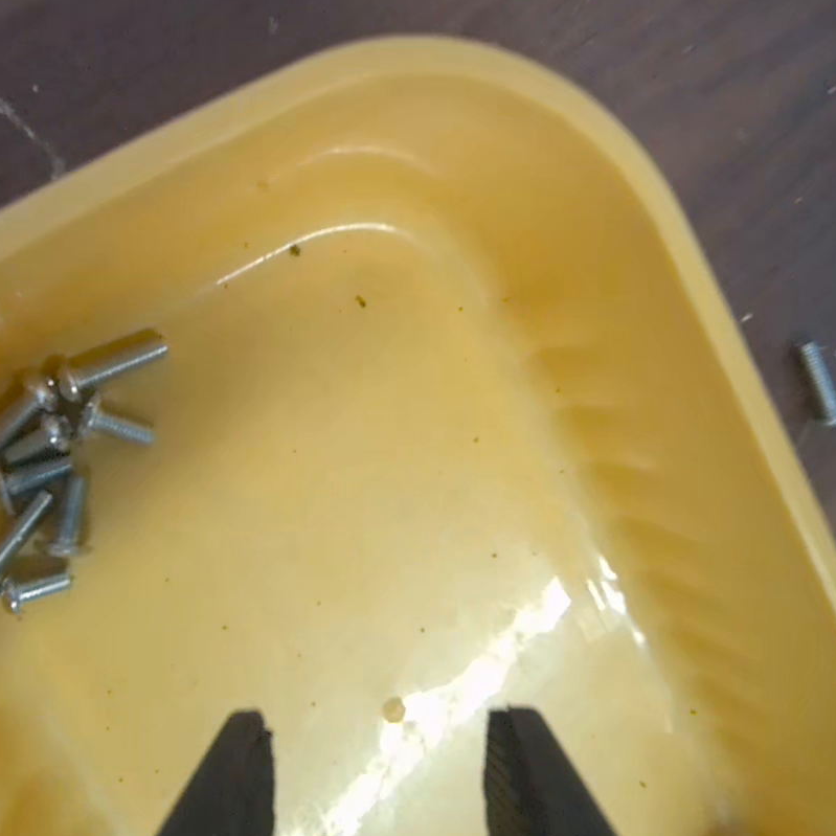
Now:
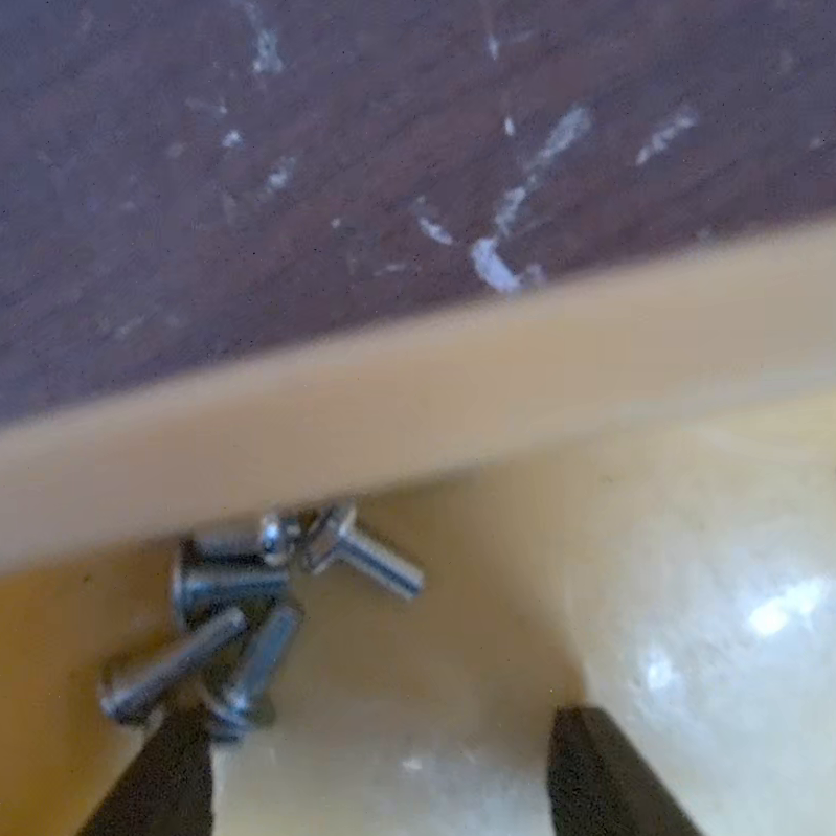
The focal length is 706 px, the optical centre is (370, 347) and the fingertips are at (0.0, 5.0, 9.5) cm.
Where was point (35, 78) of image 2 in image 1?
out of view
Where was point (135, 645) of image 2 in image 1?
out of view
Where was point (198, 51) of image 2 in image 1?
[14, 169]
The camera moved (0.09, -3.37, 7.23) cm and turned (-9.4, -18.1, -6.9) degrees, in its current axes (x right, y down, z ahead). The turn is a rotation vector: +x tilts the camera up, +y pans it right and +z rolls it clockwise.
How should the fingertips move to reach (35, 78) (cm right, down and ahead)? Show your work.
Match in image 1: out of view, so can't triangulate
Depth ≈ 9.4 cm
Right of the camera ≈ -4.5 cm
Down from the camera ≈ -3.4 cm
From the fingertips = (right, down, depth) − fingertips = (-4.5, -3.4, 9.4) − (0.0, 5.0, 9.5) = (-4.5, -8.4, -0.1) cm
Between the fingers? no
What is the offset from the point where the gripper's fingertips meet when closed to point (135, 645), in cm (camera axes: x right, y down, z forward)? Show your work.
Match in image 1: out of view, so can't triangulate
Depth ≈ 10.1 cm
Right of the camera ≈ -3.4 cm
Down from the camera ≈ 4.0 cm
From the fingertips = (right, down, depth) − fingertips = (-3.4, 4.0, 10.1) − (0.0, 5.0, 9.5) = (-3.4, -1.0, 0.6) cm
Between the fingers? maybe
